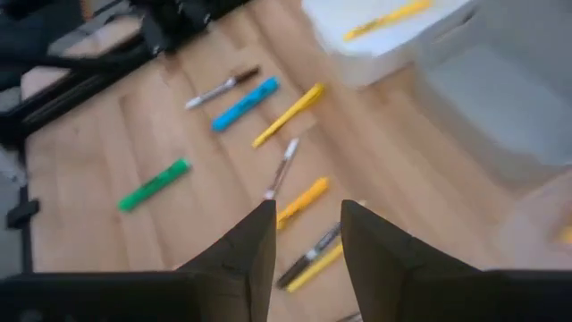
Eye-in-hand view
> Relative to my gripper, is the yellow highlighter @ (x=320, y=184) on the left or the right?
Right
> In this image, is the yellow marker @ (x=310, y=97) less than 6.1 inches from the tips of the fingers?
No
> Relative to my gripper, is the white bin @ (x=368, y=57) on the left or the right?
Right
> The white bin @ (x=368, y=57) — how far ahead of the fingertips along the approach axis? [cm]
27.8 centimetres
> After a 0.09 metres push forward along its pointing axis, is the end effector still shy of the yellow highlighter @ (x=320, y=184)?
Yes
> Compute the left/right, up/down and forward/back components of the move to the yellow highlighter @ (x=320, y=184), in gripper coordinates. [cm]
3.4 centimetres to the right; 9.3 centimetres down; 22.6 centimetres forward
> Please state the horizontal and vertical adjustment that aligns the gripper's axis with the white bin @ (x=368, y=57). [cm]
9.2 centimetres to the right; 5.2 centimetres up
